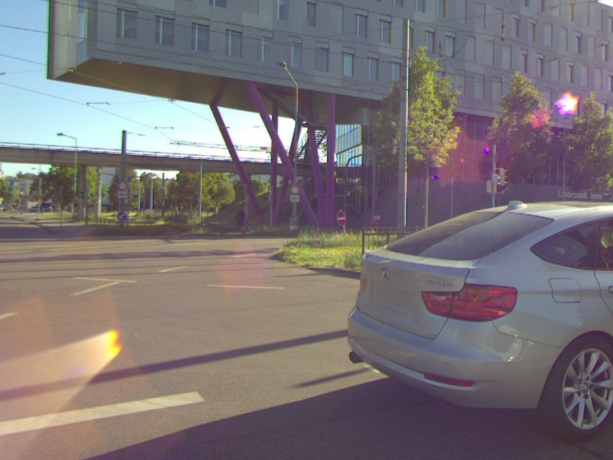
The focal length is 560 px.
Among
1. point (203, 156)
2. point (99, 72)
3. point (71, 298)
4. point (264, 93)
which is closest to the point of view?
point (71, 298)

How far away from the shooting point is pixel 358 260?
10.2 ft

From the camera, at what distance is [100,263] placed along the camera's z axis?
44.0 feet

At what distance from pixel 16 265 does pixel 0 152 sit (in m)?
53.0

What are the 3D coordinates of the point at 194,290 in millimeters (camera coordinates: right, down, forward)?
(-1797, 938, 9564)

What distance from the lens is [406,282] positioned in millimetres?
3016

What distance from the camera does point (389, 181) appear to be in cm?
5675

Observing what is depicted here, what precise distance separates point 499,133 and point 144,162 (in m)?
39.1

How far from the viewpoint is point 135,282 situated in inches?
410

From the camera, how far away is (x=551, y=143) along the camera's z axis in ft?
150

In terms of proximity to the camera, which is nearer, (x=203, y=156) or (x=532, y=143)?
(x=532, y=143)

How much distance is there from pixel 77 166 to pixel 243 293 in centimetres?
6936

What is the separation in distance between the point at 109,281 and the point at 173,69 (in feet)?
127

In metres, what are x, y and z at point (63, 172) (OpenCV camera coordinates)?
(-29.13, -6.83, 72.46)

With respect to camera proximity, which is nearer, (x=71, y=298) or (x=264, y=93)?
(x=71, y=298)

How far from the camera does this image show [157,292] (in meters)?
9.38

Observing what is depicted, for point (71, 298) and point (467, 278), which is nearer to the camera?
point (467, 278)

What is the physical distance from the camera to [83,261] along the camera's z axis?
14188 millimetres

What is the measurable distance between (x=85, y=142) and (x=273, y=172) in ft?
64.8

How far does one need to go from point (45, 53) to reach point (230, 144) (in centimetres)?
1818

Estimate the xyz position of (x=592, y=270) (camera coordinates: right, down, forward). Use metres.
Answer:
(1.95, 0.27, 3.63)

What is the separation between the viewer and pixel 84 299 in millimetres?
8593

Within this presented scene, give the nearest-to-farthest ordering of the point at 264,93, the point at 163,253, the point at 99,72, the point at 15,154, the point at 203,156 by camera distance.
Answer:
the point at 163,253 < the point at 99,72 < the point at 264,93 < the point at 15,154 < the point at 203,156
